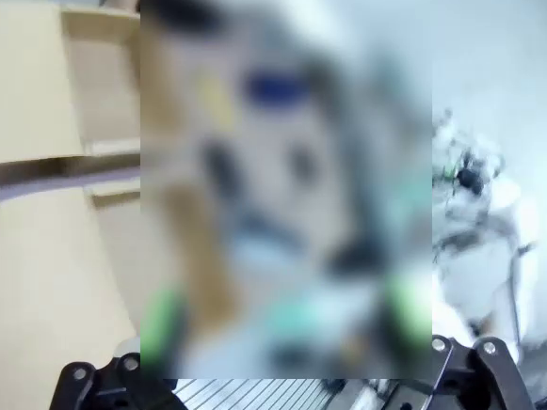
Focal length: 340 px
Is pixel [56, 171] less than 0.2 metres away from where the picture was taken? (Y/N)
N
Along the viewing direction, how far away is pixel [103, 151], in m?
About 0.374 metres.
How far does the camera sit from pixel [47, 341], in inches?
Roughly 10.5 inches.
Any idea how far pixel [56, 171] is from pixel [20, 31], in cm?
~19.8 centimetres
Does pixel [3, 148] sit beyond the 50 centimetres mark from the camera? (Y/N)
N
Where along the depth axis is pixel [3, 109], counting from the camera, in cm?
Somewhere near 26.3 centimetres.
